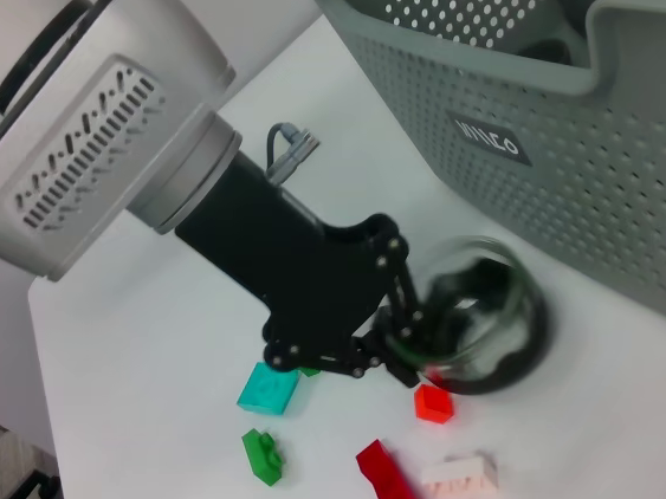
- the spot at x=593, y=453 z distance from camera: 30.9 cm
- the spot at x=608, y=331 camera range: 34.3 cm
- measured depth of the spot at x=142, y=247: 69.5 cm
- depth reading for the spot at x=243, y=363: 48.9 cm
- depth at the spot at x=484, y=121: 31.2 cm
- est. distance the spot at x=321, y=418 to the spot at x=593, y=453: 15.9 cm
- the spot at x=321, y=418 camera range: 41.4 cm
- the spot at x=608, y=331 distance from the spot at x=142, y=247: 47.4 cm
